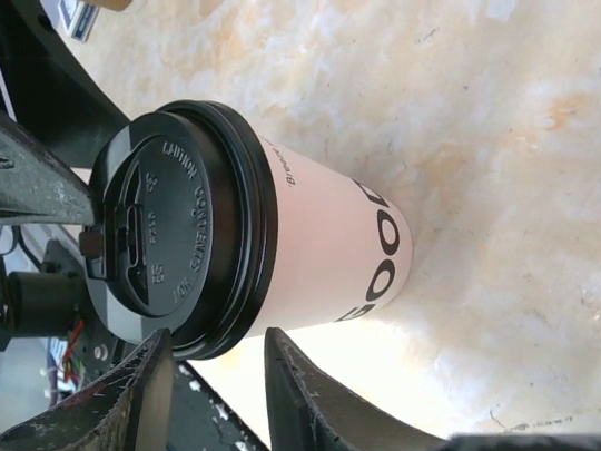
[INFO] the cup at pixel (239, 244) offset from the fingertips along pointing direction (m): 0.014
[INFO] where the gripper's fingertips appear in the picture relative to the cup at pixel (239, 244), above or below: below
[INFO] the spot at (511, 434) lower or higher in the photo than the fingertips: lower
